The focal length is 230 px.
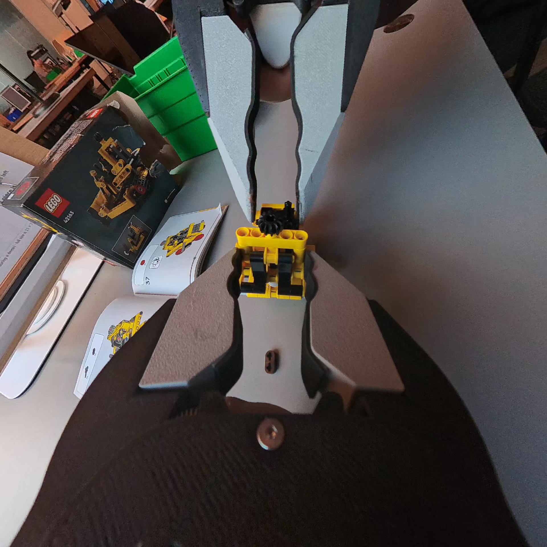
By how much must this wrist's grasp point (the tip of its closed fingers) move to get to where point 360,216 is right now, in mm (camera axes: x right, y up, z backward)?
(72, 32, -38)

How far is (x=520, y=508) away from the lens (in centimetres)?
9.3

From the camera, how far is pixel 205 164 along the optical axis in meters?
0.35

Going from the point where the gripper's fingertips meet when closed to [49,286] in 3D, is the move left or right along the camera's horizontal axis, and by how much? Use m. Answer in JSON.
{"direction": "left", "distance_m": 0.250}

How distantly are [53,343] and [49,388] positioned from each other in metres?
0.06

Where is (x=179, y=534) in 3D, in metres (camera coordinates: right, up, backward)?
(-0.015, -0.043, -0.038)

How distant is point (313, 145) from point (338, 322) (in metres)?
0.10

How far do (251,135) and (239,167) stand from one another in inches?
0.81

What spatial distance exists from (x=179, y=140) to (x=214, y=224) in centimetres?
19.5

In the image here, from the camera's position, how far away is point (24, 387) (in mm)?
276

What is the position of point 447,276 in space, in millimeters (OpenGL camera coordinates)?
(108, -2, -143)

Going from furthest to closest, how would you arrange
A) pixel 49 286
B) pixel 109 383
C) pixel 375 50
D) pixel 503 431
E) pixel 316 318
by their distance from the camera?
pixel 375 50
pixel 49 286
pixel 503 431
pixel 316 318
pixel 109 383

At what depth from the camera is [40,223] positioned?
22.4 cm

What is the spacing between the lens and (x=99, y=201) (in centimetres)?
25.4

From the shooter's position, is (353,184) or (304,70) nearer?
(304,70)

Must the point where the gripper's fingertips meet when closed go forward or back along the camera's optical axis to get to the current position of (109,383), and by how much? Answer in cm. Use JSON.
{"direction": "back", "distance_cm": 8.9}

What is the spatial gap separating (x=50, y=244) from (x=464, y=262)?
392 millimetres

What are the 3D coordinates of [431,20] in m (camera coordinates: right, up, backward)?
(0.187, 0.300, -0.273)

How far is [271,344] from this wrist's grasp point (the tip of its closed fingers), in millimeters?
71

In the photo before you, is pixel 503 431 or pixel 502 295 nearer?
pixel 503 431

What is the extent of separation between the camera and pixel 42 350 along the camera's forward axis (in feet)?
0.98

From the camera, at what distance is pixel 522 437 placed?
0.331ft

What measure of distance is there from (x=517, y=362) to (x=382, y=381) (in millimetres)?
102

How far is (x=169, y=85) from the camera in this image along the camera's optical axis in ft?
0.91

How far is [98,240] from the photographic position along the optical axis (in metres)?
0.26

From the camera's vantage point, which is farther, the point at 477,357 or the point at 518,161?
the point at 518,161

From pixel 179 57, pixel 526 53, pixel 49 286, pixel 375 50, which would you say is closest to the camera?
pixel 49 286
